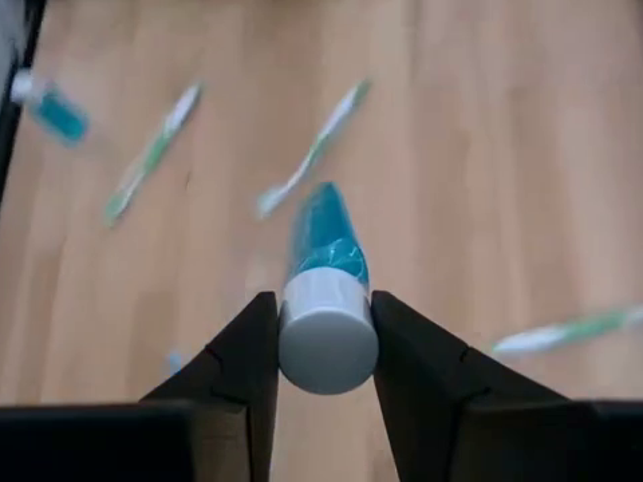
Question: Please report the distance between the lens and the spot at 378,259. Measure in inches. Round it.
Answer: 17

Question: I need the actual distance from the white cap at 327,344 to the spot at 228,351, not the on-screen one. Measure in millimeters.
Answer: 25

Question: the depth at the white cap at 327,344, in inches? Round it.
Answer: 4

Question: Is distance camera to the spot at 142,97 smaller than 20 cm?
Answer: no

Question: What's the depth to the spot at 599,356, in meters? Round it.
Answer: 0.39

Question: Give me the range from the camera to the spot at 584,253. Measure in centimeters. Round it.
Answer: 41

